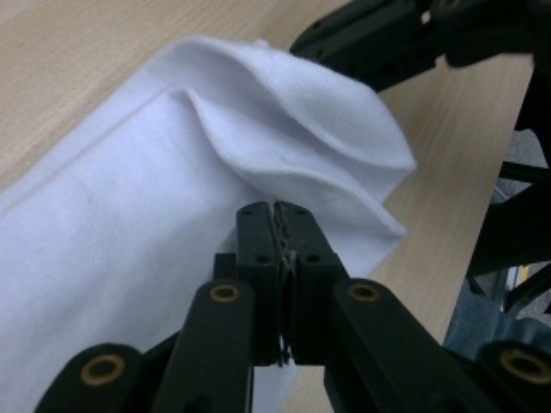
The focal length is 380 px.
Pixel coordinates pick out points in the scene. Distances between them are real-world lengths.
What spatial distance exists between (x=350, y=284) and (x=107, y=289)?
0.174 feet

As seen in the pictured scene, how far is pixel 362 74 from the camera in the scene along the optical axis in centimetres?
12.0

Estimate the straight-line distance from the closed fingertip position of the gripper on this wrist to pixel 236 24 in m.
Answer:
0.088

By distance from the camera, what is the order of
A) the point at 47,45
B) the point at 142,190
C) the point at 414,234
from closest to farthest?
1. the point at 142,190
2. the point at 47,45
3. the point at 414,234

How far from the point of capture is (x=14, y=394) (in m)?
0.085

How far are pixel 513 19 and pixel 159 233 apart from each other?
9.9 cm

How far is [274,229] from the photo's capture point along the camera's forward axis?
9.0cm

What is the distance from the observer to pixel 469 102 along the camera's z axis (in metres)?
0.215

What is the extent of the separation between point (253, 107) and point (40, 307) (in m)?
0.069

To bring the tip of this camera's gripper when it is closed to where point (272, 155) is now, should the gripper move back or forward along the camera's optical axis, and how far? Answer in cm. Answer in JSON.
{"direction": "back", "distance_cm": 1.9}

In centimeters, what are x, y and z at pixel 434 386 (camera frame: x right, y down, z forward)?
(2.0, 2.2, 4.8)

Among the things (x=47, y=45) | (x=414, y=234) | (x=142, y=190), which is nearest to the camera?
(x=142, y=190)

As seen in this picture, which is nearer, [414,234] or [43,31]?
[43,31]

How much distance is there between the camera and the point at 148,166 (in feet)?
0.298

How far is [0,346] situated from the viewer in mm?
84

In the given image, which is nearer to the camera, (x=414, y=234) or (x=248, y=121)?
(x=248, y=121)

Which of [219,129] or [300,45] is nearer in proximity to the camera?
[219,129]

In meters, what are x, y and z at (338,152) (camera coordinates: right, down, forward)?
(0.016, -0.014, 0.099)

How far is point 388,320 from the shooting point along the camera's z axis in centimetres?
6.1

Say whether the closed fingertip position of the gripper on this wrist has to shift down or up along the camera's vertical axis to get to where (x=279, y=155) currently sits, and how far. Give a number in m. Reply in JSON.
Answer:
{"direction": "up", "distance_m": 0.020}

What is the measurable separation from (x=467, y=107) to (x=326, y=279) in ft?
0.597

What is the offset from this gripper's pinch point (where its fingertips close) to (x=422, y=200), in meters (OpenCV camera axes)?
(0.068, -0.010, 0.063)

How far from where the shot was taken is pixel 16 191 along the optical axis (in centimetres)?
9.6

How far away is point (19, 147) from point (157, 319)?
63mm

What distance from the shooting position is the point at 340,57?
117 millimetres

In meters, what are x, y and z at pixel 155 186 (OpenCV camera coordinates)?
(-0.030, -0.005, 0.091)

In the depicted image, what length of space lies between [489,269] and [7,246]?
1.508 ft
